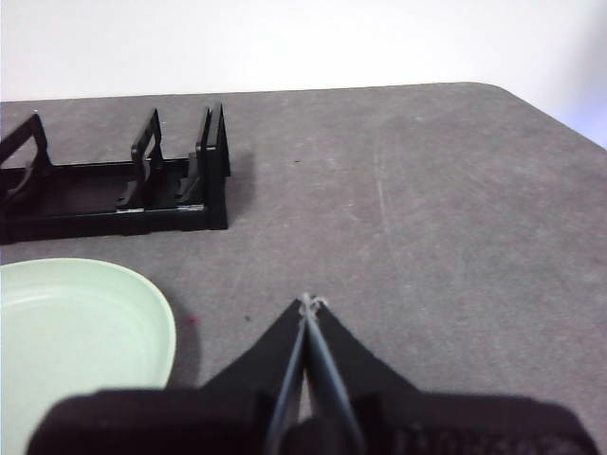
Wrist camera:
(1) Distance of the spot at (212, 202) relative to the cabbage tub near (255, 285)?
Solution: no cabbage tub in this image
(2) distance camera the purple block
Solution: not in the image
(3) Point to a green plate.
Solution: (77, 341)
